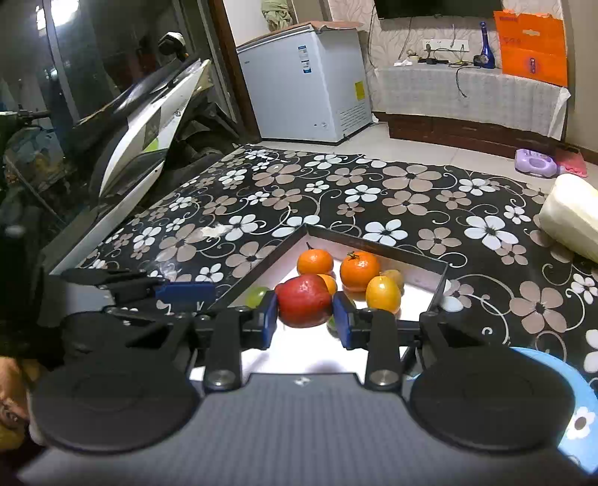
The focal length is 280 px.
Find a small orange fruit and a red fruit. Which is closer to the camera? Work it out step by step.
Small orange fruit: pixel (360, 267), depth ≈ 26.0 cm
Red fruit: pixel (304, 297), depth ≈ 13.6 cm
Depths: 13.6 < 26.0
Closer: red fruit
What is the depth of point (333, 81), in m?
1.679
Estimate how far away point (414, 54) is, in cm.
162.0
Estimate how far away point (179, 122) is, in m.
1.101
